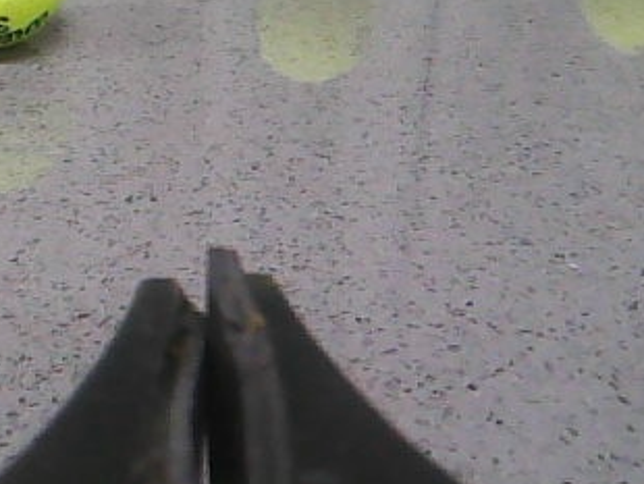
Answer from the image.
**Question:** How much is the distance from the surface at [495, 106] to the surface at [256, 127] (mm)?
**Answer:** 90 mm

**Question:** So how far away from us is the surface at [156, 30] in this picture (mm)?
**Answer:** 437 mm

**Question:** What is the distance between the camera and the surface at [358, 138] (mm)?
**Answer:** 353 mm

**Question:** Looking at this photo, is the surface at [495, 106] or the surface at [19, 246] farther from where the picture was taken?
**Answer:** The surface at [495, 106]

